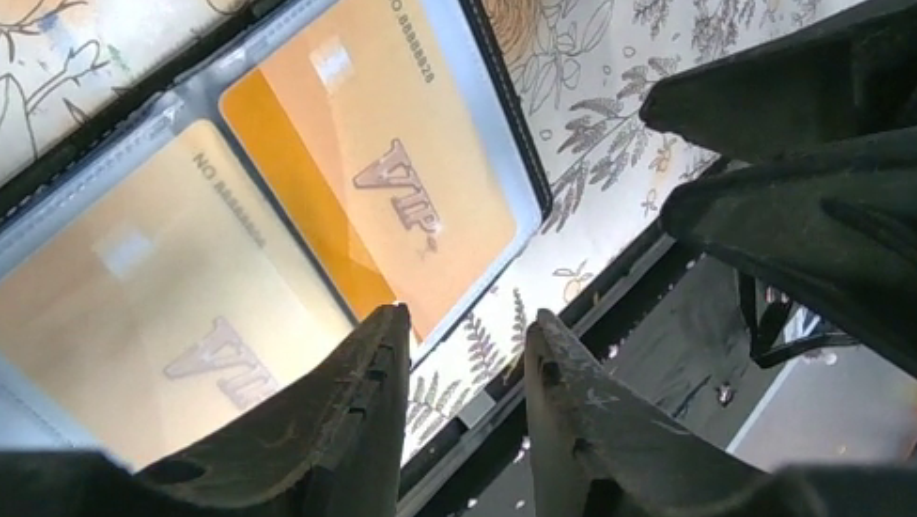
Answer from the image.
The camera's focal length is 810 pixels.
Would the hand remain short of the orange-yellow credit card at [346, 115] following a 0.09 m forward move along its axis?
1) Yes
2) No
Answer:
2
Would moving the gripper 0.02 m in its pointing direction leave it still before the wallet?
1) Yes
2) No
Answer:
1
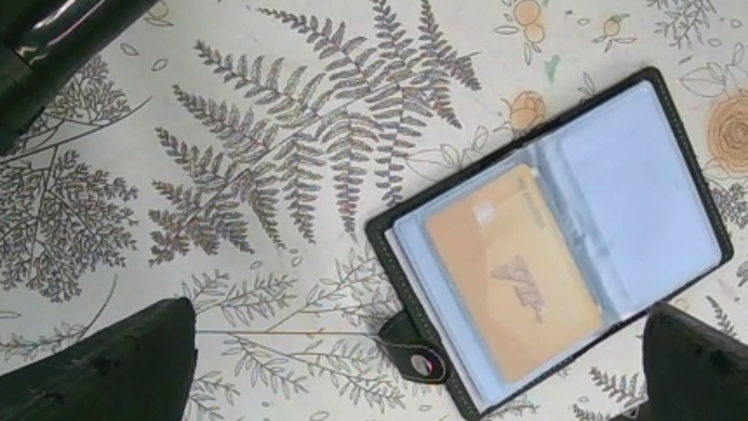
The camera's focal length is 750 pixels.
Would the hand remain short of the orange credit card following a 0.16 m forward move along its axis?
1) No
2) Yes
Answer:
1
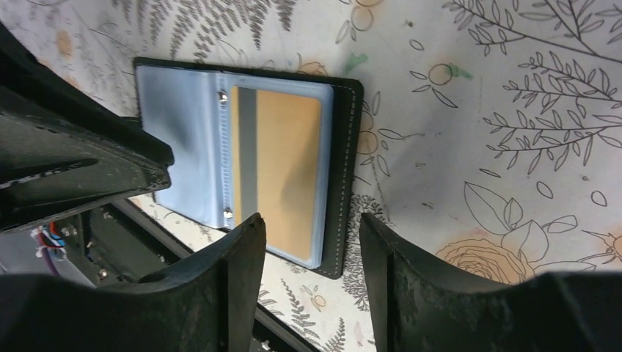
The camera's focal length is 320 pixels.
Would the hand remain short of the thin credit card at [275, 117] following a 0.02 m forward move along its axis?
1) No
2) Yes
Answer:
2
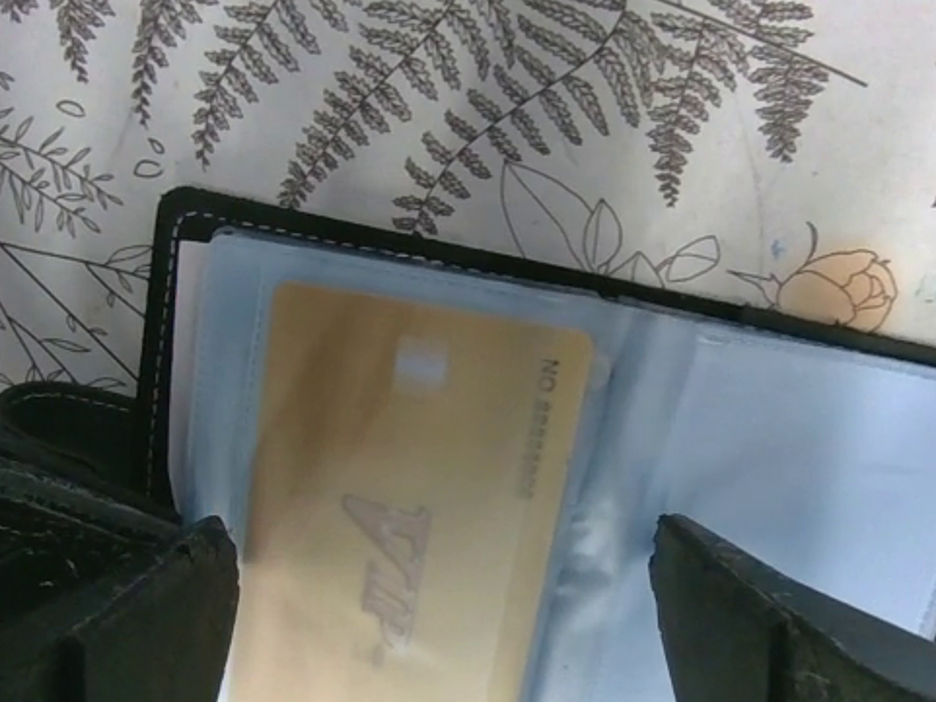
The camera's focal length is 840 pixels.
Would the hand remain short of the flowery table cover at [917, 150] following a 0.02 m forward move along its axis?
1) No
2) Yes
Answer:
2
